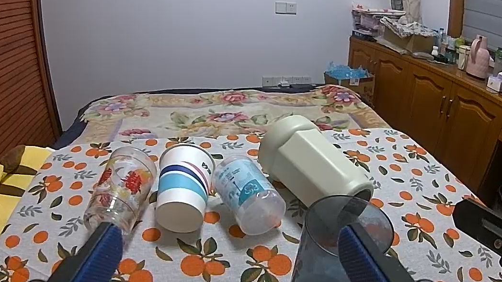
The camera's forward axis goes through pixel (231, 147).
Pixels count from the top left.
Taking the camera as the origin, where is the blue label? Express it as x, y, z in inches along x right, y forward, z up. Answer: (0.6, 11.6, -1.9)
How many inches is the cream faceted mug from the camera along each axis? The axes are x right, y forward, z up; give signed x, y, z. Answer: (3.5, 12.3, -0.9)
